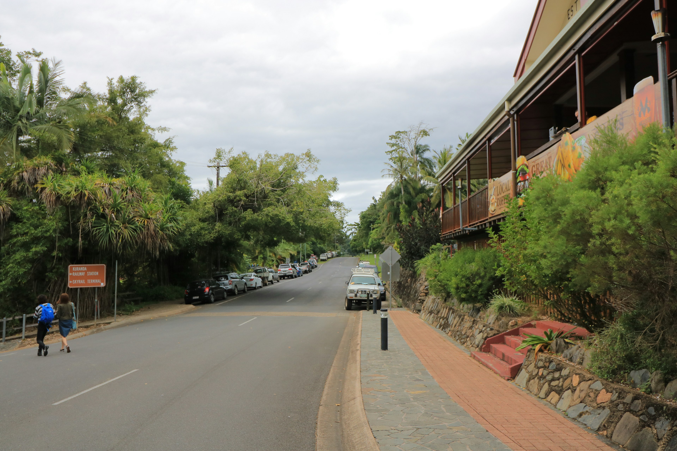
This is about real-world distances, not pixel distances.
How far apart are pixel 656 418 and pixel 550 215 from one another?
8.62ft

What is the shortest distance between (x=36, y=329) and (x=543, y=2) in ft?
74.5

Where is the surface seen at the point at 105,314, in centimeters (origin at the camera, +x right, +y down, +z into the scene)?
(-1040, 395, 2066)

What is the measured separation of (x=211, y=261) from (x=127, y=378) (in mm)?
26442

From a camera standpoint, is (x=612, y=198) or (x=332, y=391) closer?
(x=612, y=198)

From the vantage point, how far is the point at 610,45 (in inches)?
374

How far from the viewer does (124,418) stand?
6344mm

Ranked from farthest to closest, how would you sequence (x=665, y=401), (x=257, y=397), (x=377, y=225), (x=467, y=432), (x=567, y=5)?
(x=377, y=225) > (x=567, y=5) > (x=257, y=397) > (x=467, y=432) > (x=665, y=401)

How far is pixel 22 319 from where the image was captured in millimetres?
17906

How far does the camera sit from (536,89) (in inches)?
442

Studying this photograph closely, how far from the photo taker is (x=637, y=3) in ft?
24.2

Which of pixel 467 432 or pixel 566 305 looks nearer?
pixel 467 432

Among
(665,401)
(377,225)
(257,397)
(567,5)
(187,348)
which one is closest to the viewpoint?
(665,401)

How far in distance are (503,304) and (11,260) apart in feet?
58.3

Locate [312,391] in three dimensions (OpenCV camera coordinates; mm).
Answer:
(-456, 2892, 8062)

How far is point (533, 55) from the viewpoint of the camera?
18.5 m

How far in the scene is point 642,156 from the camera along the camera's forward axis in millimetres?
5066

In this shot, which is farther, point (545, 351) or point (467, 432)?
point (545, 351)

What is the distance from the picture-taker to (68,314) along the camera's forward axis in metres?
12.5

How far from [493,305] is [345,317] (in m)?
10.3

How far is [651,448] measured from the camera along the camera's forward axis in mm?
4418

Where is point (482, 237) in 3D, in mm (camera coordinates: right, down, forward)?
(5513, 468, 17672)

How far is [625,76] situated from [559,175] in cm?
313
